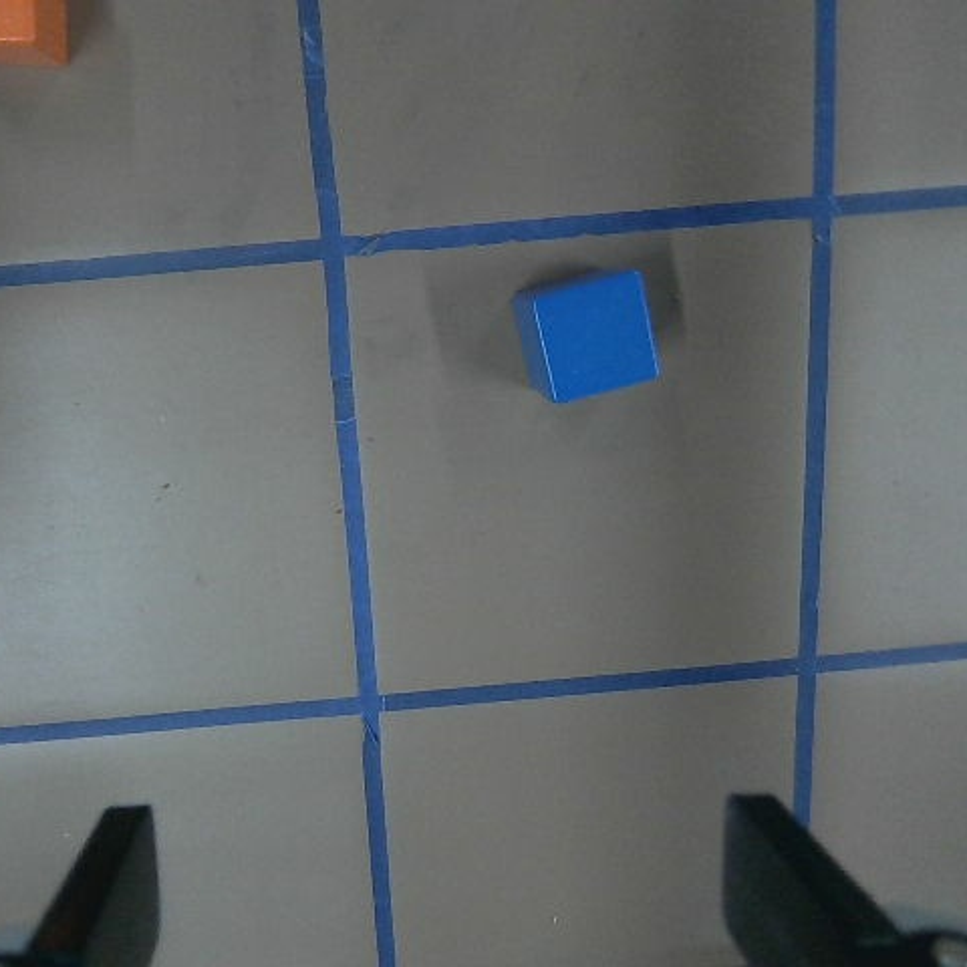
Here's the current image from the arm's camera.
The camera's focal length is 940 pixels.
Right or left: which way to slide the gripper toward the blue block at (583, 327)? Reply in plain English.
From the hand's current position, the blue block at (583, 327) is to the right.
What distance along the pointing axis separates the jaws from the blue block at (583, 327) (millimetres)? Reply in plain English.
The forward distance from the fingertips along the gripper's pointing direction to the blue block at (583, 327) is 262mm.
